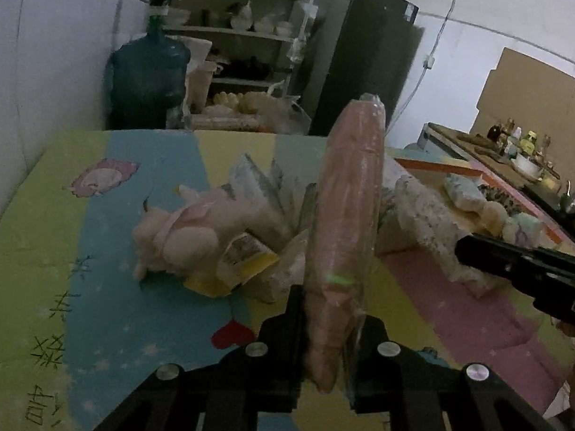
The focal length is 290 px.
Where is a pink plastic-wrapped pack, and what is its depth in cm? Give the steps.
Position in the image: (344, 232)
Edges: (309, 238), (373, 247)
Size in pixels = √((373 - 309)² + (247 - 238)²) = 65 px
Real size ≈ 1.8 cm
Depth = focal length · real size / size in pixels = 290 · 1.8 / 65 = 8.0 cm
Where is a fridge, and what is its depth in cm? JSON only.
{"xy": [364, 38], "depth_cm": 167.1}
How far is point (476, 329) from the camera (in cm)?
21.5
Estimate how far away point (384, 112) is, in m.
0.095
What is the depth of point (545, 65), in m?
1.107
